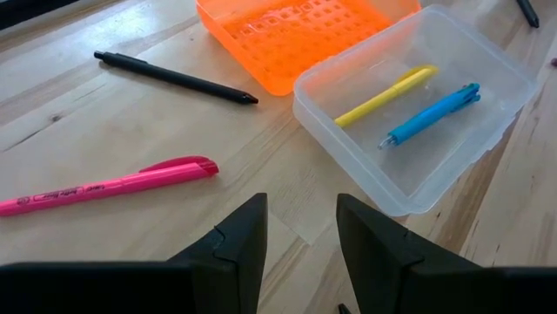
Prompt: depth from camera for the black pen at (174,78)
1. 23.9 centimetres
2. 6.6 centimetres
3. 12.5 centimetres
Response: 1

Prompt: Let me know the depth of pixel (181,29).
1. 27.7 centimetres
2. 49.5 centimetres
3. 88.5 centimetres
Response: 1

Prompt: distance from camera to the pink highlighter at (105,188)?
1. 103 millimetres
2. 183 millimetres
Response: 2

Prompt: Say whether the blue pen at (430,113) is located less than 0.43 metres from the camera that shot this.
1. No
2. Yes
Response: 2

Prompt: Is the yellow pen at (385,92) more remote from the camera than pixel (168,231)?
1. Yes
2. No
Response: 1

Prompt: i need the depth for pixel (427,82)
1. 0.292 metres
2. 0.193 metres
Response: 1

